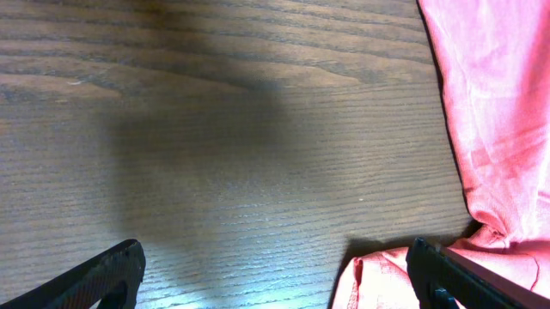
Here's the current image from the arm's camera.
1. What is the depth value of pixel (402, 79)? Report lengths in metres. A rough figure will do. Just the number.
0.21
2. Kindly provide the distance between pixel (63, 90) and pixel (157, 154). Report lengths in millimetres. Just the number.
66
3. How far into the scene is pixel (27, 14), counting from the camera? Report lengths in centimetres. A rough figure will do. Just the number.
16
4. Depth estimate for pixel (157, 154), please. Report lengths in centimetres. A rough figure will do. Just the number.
17
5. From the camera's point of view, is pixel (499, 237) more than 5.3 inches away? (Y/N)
Y
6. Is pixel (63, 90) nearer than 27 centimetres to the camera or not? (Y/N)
Y
